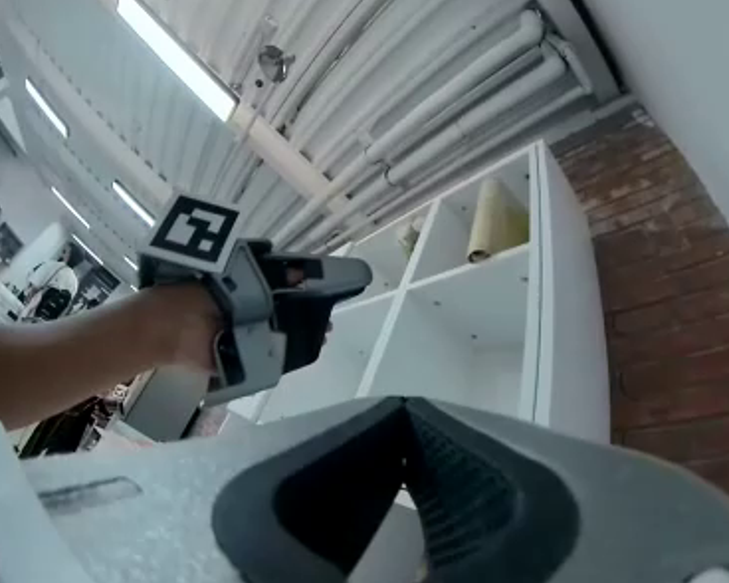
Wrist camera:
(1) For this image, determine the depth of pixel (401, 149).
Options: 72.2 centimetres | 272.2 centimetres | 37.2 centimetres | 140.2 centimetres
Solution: 140.2 centimetres
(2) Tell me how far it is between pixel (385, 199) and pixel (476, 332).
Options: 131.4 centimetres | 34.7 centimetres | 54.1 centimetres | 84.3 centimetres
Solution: 131.4 centimetres
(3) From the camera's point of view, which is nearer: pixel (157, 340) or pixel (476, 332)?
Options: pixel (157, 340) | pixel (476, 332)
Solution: pixel (157, 340)
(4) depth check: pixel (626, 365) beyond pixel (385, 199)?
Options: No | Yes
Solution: No
